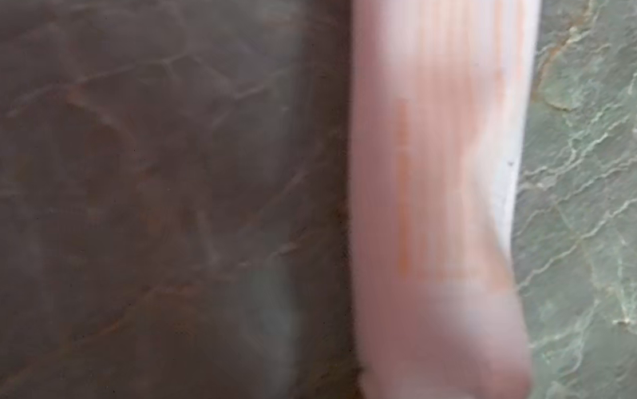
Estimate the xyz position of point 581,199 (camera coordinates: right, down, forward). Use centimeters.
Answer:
(6.6, 0.0, 12.6)

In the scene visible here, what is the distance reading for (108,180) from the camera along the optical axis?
0.097m

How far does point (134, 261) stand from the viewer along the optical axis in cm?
9.9

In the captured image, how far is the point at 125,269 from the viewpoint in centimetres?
9.9

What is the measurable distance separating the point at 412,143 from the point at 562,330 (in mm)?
69

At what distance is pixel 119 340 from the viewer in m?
0.100

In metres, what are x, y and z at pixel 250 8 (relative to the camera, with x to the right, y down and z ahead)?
(-0.012, -0.033, 0.100)

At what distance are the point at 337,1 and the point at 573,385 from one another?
0.102 meters

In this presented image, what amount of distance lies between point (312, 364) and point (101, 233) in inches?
1.73

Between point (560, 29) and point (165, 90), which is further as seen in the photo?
point (560, 29)

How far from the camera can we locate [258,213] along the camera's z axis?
0.104 meters

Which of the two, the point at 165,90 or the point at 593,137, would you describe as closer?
the point at 165,90

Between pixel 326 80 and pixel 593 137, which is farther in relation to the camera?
pixel 593 137

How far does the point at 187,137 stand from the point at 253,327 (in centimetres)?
3.5

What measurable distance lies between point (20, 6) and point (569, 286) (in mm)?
123

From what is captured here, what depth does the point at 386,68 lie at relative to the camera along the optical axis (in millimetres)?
90

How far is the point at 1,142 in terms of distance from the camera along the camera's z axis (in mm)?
92

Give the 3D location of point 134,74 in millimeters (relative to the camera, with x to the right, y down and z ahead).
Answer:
(-30, -20, 96)

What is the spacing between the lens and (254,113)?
102 millimetres

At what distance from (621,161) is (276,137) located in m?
0.090

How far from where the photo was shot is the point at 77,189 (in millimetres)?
96
